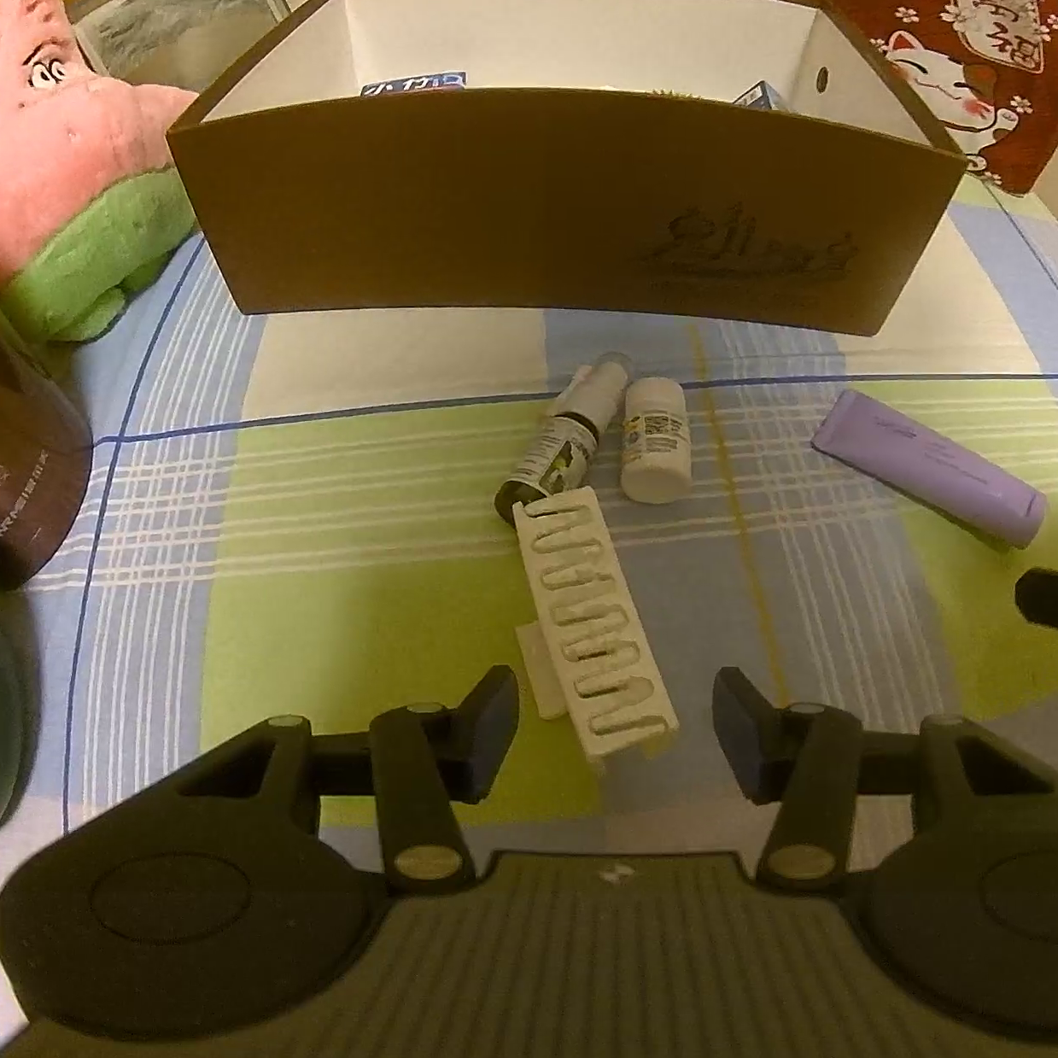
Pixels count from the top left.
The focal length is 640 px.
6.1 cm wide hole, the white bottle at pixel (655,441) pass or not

Yes.

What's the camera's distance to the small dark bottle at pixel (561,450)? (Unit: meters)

Around 0.236 m.

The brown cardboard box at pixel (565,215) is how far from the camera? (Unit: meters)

Around 0.242 m.

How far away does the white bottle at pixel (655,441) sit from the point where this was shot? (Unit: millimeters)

Around 238 mm.

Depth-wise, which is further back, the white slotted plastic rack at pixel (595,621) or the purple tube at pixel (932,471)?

The purple tube.

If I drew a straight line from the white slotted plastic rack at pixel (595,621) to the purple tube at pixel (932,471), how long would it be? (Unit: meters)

Around 0.168 m.

